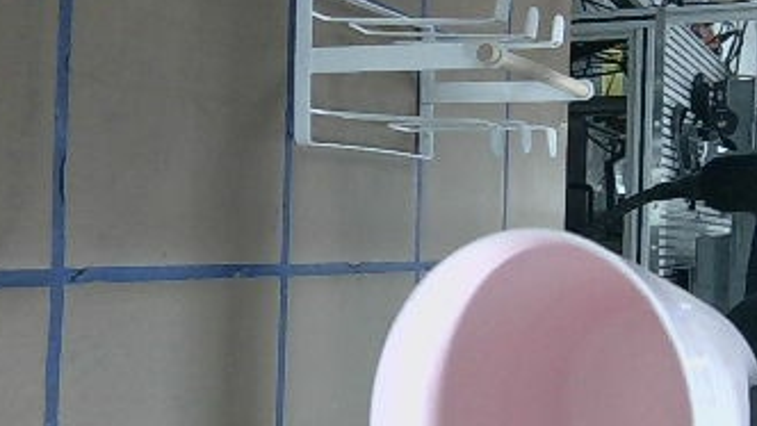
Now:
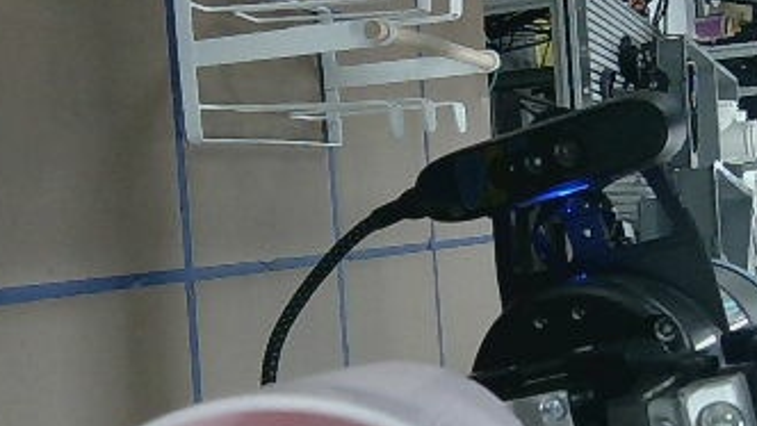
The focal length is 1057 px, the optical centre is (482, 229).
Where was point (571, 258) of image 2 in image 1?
moved
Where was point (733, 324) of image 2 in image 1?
moved
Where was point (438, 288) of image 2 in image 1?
hidden
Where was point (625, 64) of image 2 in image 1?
[697, 101]
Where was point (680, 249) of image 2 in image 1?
moved
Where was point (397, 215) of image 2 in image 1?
moved
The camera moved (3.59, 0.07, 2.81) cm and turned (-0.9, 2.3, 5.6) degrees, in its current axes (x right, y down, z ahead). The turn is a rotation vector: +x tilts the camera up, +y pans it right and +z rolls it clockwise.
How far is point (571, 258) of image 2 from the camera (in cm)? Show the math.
Same point in image 1: it moved, so can't triangulate
Depth ≈ 33.0 cm
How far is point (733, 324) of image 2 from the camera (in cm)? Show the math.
Same point in image 1: it moved, so can't triangulate
Depth ≈ 32.3 cm
